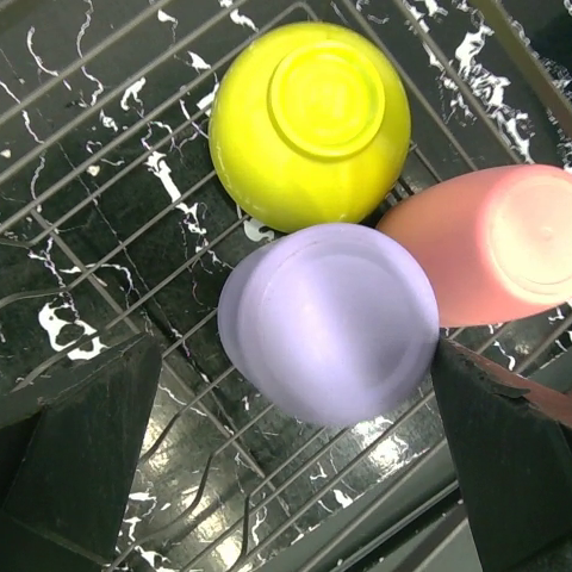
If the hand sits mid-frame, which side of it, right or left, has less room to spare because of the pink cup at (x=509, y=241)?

right

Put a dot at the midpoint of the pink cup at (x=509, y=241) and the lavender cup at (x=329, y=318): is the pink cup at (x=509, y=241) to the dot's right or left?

right

